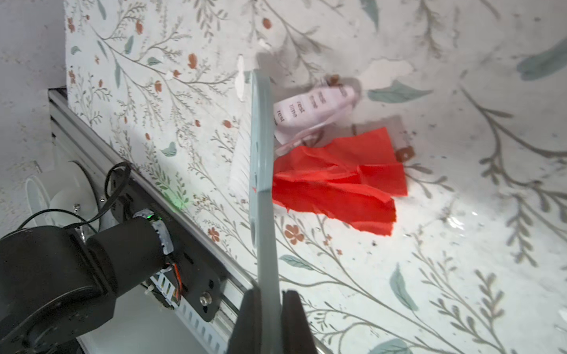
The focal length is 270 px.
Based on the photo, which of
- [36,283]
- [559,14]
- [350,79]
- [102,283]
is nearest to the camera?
[559,14]

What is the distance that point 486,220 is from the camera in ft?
0.450

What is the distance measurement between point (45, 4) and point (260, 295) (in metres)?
0.501

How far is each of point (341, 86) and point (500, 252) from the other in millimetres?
113

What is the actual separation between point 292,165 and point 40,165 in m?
0.513

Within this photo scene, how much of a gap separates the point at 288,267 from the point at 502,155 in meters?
0.154

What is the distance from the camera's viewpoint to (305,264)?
8.14 inches

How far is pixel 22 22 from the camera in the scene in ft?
1.121

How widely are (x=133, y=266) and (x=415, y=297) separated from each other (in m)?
0.236

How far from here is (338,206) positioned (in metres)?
0.166

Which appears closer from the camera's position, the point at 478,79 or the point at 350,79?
the point at 478,79

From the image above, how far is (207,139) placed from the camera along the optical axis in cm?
23.1

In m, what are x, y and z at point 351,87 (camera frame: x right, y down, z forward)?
(0.039, -0.050, 0.154)

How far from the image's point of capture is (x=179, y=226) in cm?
27.6

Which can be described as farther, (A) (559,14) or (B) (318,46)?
(B) (318,46)

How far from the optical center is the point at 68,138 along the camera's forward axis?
403mm

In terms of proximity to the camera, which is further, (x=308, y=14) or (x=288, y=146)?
(x=288, y=146)

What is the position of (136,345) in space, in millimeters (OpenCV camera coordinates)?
(-242, 257, 447)

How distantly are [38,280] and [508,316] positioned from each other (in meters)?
0.281

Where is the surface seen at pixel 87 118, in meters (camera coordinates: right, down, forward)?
(-0.272, -0.076, 0.352)

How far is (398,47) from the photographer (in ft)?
0.447

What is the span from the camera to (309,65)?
0.538 feet

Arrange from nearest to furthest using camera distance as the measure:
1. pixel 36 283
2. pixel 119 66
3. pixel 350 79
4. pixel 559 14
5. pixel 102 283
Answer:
pixel 559 14, pixel 350 79, pixel 36 283, pixel 102 283, pixel 119 66
